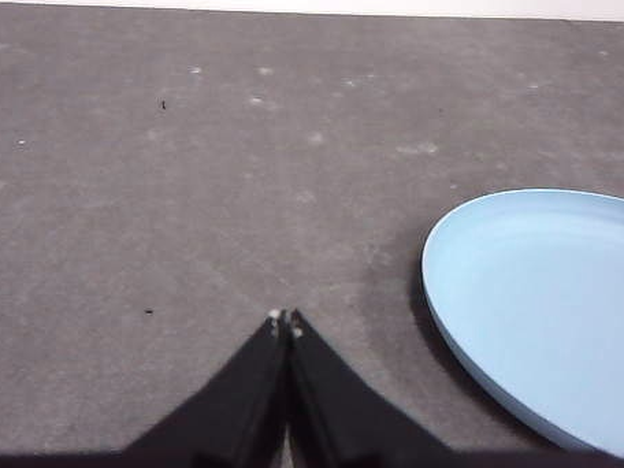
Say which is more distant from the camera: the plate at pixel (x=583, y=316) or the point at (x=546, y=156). point at (x=546, y=156)
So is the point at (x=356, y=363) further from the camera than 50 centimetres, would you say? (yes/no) No
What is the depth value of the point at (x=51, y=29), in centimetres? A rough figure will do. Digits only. 61
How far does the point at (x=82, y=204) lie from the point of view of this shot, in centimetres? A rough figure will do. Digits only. 36
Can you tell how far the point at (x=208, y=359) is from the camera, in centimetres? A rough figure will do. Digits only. 28
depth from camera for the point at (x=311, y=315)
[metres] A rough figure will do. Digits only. 0.31
